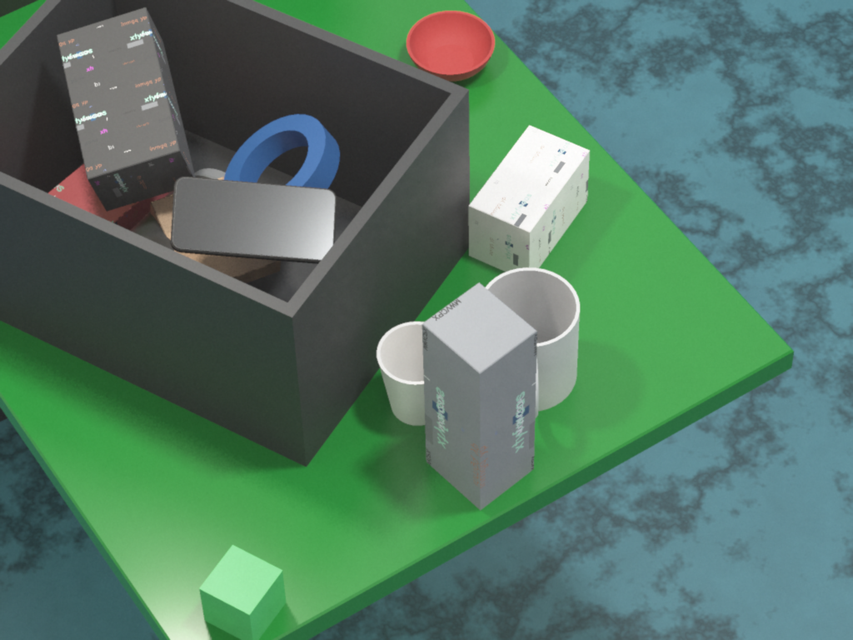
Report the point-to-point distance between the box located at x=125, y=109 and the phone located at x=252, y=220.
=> ~0.16 m.
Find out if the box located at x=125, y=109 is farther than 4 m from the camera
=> No.
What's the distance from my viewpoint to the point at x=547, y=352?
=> ~2.33 m.
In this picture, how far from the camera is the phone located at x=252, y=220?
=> ~2.32 m.
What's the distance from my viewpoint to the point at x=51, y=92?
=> ~2.48 m.
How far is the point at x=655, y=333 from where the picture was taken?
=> ~2.45 m.
